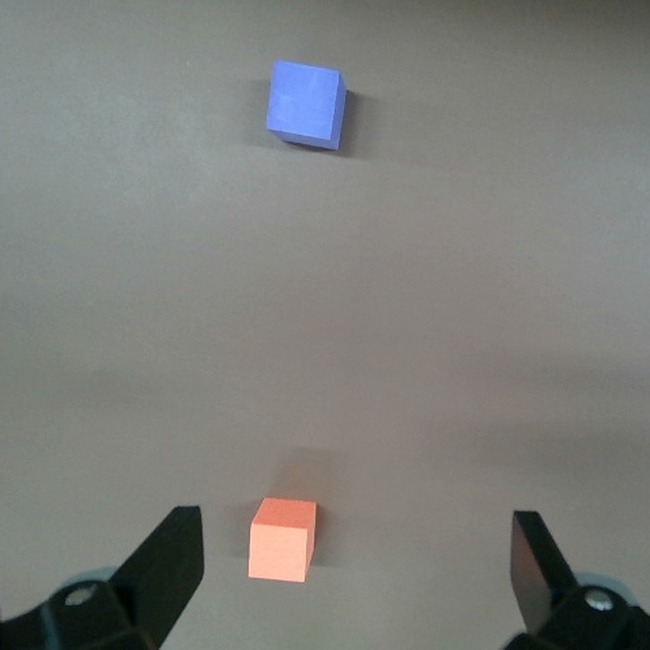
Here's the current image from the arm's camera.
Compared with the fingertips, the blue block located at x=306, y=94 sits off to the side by 6.6 centimetres left.
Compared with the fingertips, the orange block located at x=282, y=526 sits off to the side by 10.6 centimetres left.
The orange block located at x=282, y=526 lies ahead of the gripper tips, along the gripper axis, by 36.8 centimetres.
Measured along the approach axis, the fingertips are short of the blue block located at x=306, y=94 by 33.5 centimetres.
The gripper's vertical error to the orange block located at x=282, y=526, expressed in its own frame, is 19.2 centimetres down.
